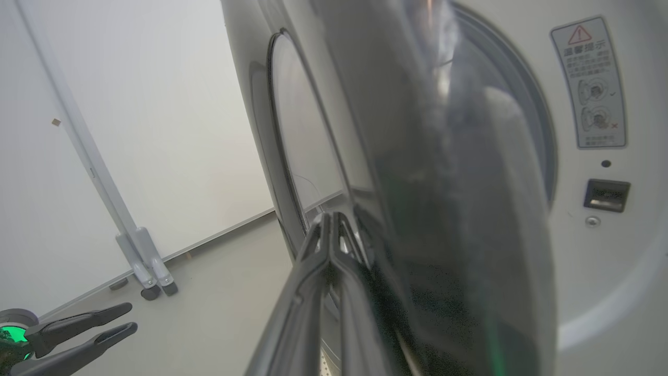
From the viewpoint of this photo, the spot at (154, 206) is 106.3cm away.
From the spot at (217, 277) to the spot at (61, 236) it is 59.5cm.
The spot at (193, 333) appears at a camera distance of 72.1cm.
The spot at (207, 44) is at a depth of 105.0cm.
